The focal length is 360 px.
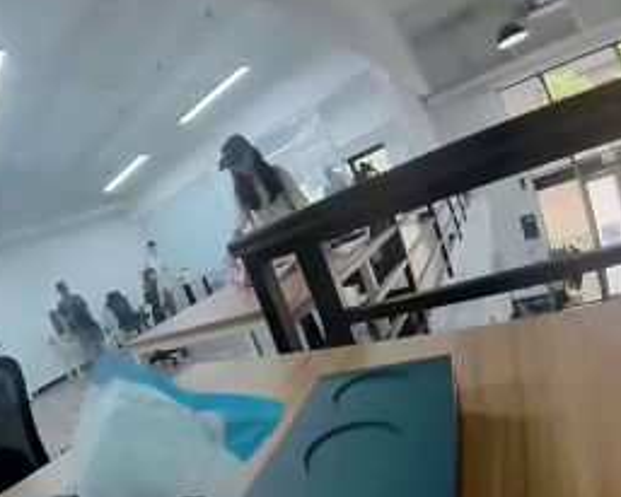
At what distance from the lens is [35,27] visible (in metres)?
2.639

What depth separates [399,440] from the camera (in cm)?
27.9

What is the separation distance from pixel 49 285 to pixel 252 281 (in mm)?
6097

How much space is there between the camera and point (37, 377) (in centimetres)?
453.8

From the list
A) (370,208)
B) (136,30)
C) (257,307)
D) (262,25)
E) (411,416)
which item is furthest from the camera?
(262,25)

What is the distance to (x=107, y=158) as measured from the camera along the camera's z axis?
5707 millimetres

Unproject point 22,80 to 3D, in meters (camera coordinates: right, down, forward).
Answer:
(-2.886, -2.066, 3.078)

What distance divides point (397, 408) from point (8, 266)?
659.5 centimetres

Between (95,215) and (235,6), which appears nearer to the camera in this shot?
(235,6)

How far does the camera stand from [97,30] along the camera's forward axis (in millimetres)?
3323

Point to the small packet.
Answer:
(141, 430)

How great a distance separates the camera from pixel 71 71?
11.678 feet

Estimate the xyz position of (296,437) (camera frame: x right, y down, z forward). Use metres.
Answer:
(-0.003, 0.168, 0.314)

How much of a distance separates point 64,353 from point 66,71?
452.9 centimetres

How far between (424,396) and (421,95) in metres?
7.302

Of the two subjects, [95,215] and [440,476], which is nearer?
[440,476]

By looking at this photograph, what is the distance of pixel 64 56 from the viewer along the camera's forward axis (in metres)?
3.279

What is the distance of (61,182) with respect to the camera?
5.263m
